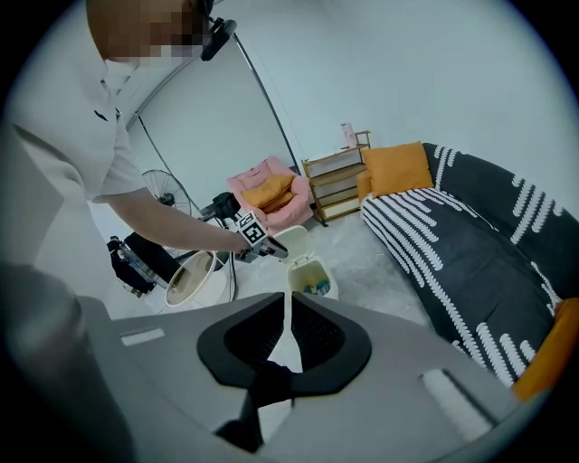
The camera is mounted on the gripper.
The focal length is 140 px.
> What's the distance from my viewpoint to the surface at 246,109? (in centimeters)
129.7
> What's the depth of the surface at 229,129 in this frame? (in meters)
1.408
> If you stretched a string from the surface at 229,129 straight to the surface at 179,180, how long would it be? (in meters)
1.101
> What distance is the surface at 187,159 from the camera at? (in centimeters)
155.3
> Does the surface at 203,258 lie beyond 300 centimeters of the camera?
no
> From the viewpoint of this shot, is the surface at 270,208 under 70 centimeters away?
no
